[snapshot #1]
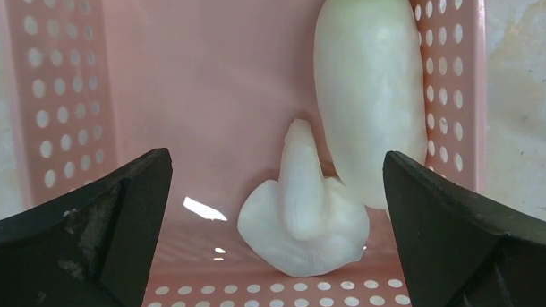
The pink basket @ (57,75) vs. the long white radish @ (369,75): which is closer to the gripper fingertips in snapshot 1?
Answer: The long white radish.
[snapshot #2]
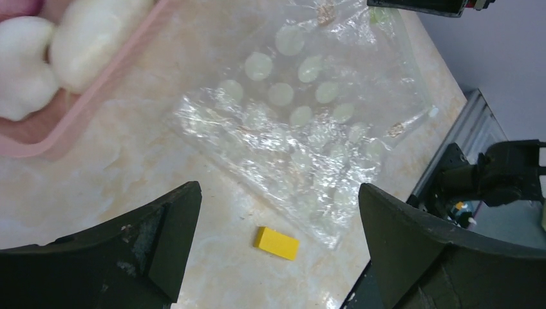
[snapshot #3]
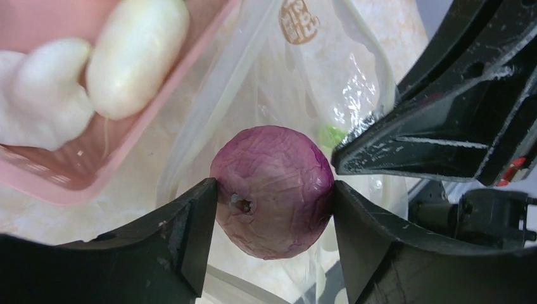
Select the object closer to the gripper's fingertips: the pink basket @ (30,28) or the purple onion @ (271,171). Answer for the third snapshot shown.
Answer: The purple onion.
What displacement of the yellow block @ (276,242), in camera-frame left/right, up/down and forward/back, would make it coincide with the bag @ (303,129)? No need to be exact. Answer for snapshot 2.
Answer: 35 millimeters right, then 137 millimeters up, then 65 millimeters forward.
